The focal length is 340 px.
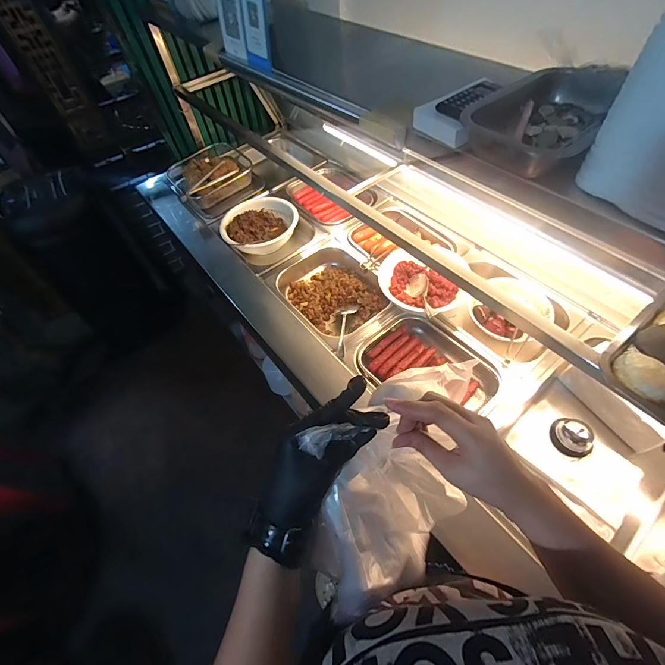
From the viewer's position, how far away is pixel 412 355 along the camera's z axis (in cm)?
83.4

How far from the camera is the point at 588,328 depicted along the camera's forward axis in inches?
32.80

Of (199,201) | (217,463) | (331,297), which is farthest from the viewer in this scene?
(217,463)

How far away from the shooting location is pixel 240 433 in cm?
164.4

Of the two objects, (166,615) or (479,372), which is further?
(166,615)

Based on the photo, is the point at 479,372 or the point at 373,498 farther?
the point at 479,372

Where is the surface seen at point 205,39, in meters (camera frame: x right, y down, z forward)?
(-0.307, -0.709, 0.832)

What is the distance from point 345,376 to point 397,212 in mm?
636

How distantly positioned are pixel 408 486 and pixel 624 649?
0.220 metres

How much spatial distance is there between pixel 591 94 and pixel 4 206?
6.411 ft

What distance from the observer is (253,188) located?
130.4 cm

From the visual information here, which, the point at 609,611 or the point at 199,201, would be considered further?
the point at 199,201

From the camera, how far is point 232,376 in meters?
1.716

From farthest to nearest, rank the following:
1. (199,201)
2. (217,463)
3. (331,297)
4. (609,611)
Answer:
(217,463), (199,201), (331,297), (609,611)

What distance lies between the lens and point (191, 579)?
4.348ft

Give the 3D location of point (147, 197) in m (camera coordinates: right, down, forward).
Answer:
(-0.704, -0.514, 1.308)

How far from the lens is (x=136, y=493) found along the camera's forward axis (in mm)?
1476

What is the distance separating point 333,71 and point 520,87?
0.961 metres

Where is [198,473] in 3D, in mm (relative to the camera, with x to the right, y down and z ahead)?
(-591, 625, 1523)

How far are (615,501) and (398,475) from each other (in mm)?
614

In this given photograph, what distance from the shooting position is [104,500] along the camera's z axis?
1.662 m

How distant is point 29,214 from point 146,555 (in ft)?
4.761

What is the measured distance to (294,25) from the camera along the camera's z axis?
1.221 m
